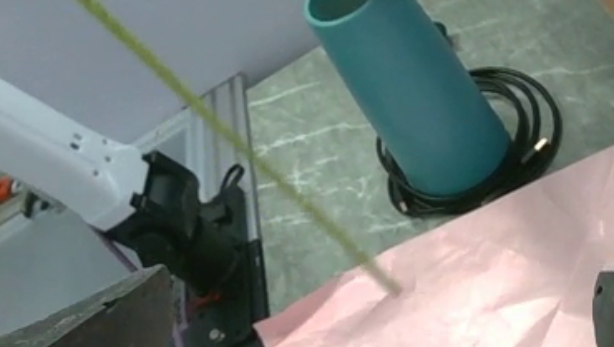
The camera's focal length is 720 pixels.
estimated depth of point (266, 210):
78 cm
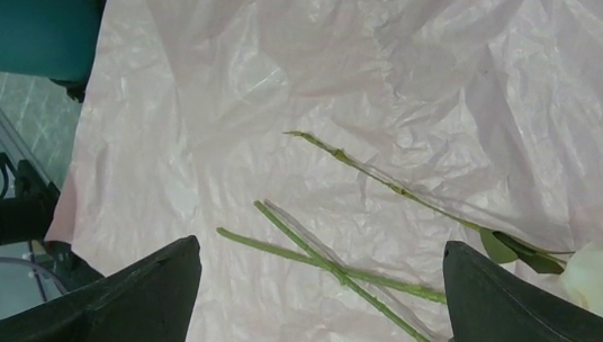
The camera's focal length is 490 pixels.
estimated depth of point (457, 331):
13 cm
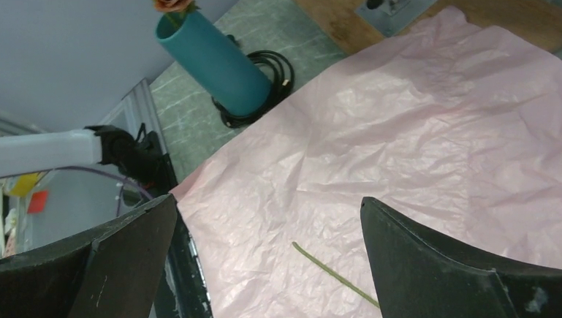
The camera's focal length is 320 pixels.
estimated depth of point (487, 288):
6 cm
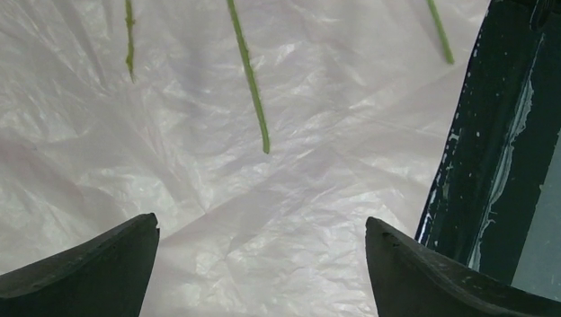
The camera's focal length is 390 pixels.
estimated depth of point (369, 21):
36 cm
